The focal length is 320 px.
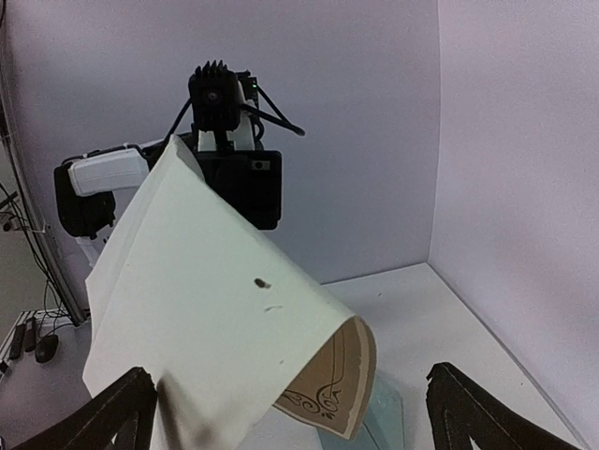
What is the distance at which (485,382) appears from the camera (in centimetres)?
52.2

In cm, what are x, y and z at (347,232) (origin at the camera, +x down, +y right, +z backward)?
(1.6, 14.3, -83.4)

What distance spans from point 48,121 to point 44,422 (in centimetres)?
67.4

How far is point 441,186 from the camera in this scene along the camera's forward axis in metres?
0.807

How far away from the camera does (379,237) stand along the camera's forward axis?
33.89 inches

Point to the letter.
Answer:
[205, 310]

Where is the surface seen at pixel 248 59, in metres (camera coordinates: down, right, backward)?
(-0.348, -0.093, -0.611)

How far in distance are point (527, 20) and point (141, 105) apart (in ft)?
2.591

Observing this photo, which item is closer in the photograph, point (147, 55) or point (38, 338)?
point (147, 55)

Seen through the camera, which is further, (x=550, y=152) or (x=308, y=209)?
(x=308, y=209)

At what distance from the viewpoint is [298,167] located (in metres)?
0.735

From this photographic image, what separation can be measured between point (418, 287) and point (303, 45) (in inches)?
26.68

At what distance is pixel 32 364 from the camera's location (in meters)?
0.607

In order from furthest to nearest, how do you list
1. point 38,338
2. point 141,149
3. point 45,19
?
point 38,338
point 45,19
point 141,149

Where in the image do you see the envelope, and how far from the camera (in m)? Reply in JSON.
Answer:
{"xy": [384, 409], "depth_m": 0.518}

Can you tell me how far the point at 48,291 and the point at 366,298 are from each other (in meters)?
0.924

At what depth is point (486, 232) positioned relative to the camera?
655 mm

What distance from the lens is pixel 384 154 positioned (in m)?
0.760

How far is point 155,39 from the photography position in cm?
55.1
